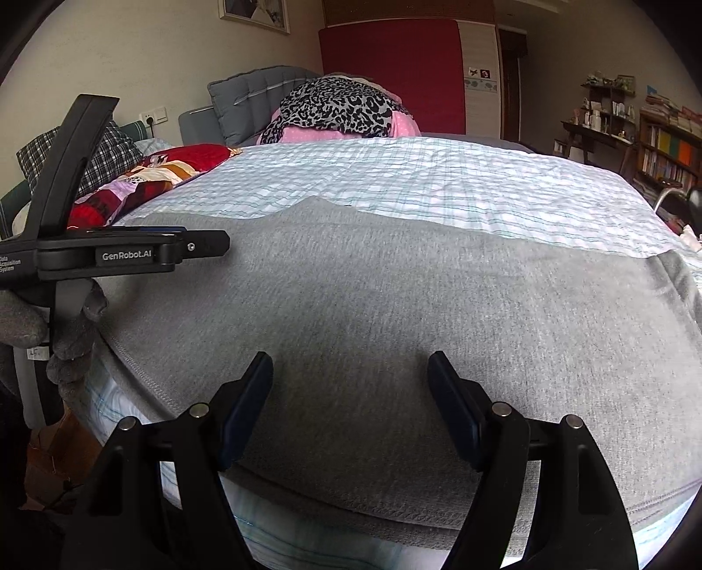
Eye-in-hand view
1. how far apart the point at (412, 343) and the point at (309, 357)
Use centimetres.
5.3 cm
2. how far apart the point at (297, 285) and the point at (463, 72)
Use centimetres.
401.0 cm
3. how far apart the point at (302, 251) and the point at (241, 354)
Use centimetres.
9.5 cm
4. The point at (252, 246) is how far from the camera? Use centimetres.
21.6 cm
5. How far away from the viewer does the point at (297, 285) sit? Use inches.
6.9 in
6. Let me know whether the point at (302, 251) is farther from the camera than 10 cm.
yes
